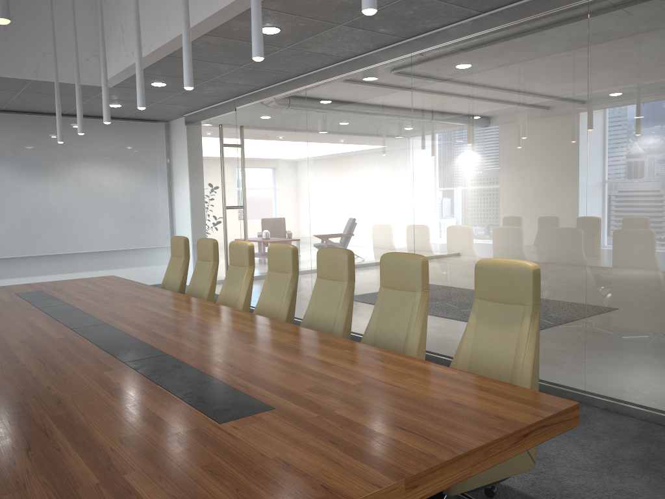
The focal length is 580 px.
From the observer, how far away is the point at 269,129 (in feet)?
28.3

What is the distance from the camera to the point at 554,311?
5.09 metres

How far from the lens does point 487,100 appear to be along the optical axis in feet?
18.0

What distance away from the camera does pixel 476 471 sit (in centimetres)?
205

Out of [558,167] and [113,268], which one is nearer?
[558,167]

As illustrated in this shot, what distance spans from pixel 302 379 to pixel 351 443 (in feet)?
2.68

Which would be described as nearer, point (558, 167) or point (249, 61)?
point (558, 167)

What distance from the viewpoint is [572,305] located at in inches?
195

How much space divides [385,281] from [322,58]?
378 centimetres

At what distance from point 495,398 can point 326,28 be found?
4372 mm

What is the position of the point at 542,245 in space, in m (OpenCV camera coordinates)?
(1.87, -0.04, 5.14)

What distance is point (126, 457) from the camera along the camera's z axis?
2.05m

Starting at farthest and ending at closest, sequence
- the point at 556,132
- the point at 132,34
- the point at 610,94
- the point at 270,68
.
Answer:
the point at 270,68 > the point at 132,34 > the point at 556,132 > the point at 610,94

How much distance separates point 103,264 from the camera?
11.2 metres

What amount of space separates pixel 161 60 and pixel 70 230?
5.06 meters

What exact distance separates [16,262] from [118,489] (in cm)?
979

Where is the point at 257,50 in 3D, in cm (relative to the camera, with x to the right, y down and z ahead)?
(-44, -117, 337)

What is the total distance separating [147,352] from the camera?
3.51m

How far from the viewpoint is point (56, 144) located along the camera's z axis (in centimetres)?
1036

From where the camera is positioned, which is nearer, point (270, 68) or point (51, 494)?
point (51, 494)

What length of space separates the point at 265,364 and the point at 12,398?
1.23 meters

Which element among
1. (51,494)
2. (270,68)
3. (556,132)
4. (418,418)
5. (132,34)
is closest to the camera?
(51,494)

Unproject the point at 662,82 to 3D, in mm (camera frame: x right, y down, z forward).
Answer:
(2437, -1232, 4259)
